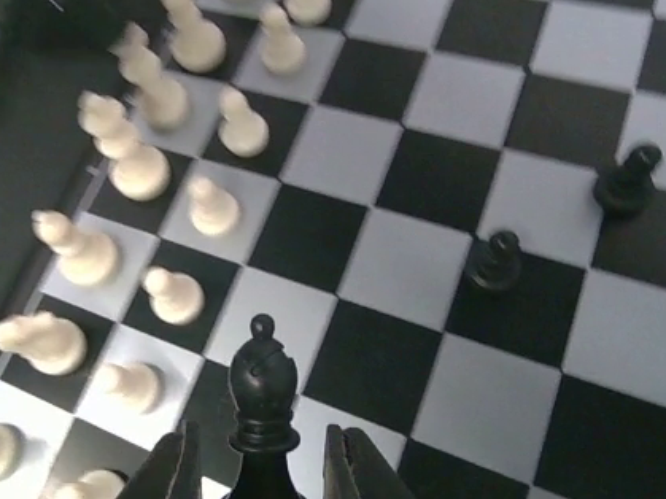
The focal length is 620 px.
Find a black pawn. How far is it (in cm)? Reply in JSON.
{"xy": [622, 191], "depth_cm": 17.6}
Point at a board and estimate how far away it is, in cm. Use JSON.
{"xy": [495, 56], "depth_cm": 20.9}
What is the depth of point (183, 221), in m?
0.21
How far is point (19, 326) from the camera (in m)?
0.18
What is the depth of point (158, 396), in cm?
18.8
